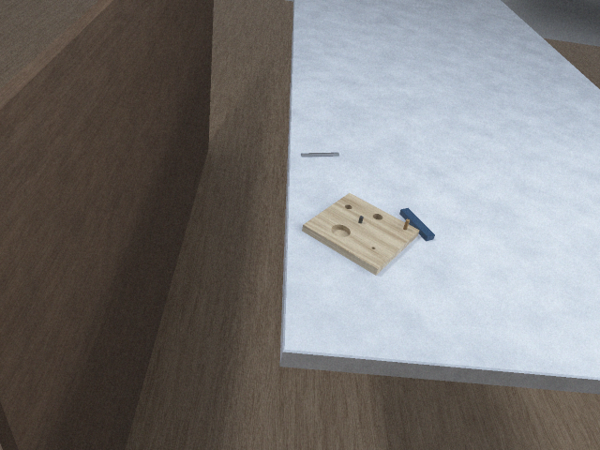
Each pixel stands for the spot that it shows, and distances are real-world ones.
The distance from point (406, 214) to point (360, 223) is 8.5 centimetres.
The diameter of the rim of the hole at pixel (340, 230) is 2.8 centimetres.
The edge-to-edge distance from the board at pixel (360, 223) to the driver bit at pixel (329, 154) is 12.3 centimetres.
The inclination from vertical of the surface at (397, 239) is 90 deg.
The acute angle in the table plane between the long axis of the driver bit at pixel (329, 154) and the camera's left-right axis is 16 deg.
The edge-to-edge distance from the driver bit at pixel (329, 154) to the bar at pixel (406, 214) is 17.4 centimetres.
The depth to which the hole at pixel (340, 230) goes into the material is 0.9 centimetres.
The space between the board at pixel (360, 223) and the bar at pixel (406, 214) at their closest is 0.5 centimetres.
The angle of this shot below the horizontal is 38 deg.
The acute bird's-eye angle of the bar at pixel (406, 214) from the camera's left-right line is 64 deg.
